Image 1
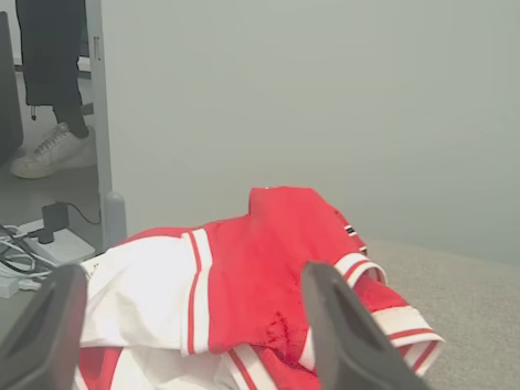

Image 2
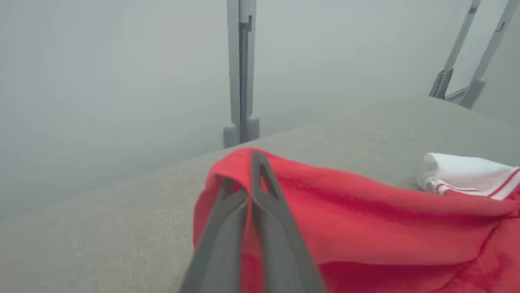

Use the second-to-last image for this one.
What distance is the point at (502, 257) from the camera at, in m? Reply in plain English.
It's 0.79 metres away.
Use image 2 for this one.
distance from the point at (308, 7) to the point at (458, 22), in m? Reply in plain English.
I'd say 0.76 metres.
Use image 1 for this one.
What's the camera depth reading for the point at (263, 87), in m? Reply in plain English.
Approximately 0.81 metres.
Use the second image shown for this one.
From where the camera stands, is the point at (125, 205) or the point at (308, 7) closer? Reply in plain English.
The point at (125, 205), by the look of it.
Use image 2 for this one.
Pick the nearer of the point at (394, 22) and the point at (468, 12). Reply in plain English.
The point at (394, 22) is closer.
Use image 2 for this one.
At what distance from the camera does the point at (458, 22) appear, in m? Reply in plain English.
Roughly 0.97 metres.
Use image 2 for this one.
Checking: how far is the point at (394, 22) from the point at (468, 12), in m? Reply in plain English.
Best guess: 0.44 metres.
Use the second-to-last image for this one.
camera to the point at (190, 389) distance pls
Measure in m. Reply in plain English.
I'd say 0.28 metres.
